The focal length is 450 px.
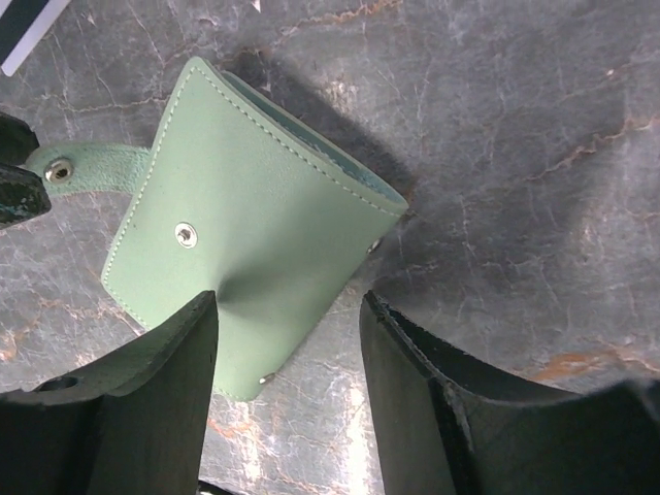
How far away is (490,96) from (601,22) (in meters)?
0.027

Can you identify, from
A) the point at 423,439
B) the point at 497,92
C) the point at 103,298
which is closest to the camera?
the point at 423,439

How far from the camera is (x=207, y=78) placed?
0.125 m

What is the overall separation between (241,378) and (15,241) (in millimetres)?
157

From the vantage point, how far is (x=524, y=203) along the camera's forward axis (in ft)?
0.412

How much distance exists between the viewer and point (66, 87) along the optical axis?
174mm

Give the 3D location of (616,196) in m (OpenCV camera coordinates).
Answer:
(0.071, -0.013, 0.117)

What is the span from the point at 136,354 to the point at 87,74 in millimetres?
132

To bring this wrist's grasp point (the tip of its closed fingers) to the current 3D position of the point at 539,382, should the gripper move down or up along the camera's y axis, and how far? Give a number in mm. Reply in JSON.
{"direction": "down", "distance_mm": 24}

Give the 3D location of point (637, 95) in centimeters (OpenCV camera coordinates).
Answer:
(7.1, -3.5, 10.8)

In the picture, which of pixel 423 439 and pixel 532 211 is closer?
pixel 423 439

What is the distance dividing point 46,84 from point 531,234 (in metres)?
0.193

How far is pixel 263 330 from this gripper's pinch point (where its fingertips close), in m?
0.015

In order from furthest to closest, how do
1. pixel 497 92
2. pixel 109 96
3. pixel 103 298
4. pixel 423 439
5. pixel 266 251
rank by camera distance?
pixel 103 298 > pixel 109 96 > pixel 266 251 > pixel 497 92 > pixel 423 439

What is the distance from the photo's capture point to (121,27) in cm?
15.5

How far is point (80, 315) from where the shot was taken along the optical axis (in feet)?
0.735

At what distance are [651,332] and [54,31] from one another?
226 millimetres

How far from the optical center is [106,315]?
0.215 m

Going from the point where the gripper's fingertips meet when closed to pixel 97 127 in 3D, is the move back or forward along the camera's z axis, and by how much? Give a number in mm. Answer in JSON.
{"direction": "forward", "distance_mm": 26}

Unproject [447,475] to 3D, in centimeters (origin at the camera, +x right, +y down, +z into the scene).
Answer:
(1.7, 3.4, 6.8)

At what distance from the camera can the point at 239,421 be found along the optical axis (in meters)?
0.203

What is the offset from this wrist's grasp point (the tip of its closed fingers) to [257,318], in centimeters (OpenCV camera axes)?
(-1.1, 0.7, 0.2)

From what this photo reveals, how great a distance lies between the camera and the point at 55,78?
17.5 centimetres

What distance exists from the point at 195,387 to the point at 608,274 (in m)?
0.112

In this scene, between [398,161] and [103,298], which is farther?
[103,298]

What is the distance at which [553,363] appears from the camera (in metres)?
0.138
